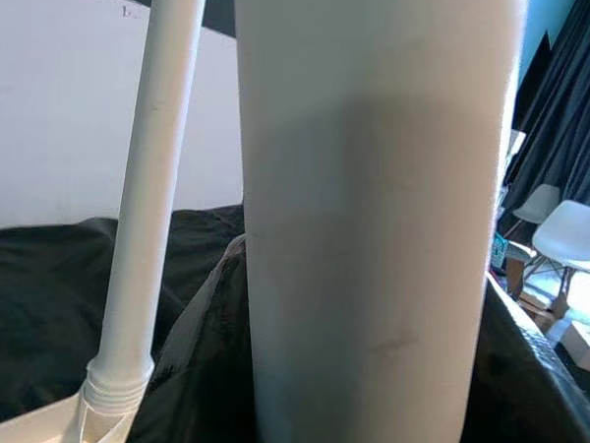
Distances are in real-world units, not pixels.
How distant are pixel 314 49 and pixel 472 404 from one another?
5.6cm

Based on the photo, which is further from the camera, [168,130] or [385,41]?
[168,130]

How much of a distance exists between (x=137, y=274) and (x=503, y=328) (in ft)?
0.799

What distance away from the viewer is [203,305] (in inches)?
2.61

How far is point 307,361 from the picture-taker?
0.181ft

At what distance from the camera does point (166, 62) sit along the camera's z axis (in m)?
0.237

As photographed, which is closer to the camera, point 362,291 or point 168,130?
point 362,291

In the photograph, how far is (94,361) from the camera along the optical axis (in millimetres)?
280

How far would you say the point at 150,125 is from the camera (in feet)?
0.782

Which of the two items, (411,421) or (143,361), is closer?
(411,421)

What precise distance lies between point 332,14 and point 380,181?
0.022 meters

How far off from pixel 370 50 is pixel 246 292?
41mm

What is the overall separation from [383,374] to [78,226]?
63.9cm

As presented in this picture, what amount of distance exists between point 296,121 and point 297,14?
0.014 meters

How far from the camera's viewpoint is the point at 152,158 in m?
0.243

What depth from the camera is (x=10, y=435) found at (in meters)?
0.276

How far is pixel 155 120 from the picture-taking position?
0.238m

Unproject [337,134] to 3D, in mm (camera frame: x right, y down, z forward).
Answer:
(6, -12, 54)

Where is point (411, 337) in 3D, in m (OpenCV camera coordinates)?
(0.016, 0.016, 0.054)

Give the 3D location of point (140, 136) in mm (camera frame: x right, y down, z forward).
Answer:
(-92, -51, 241)

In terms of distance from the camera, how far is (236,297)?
6.6 cm
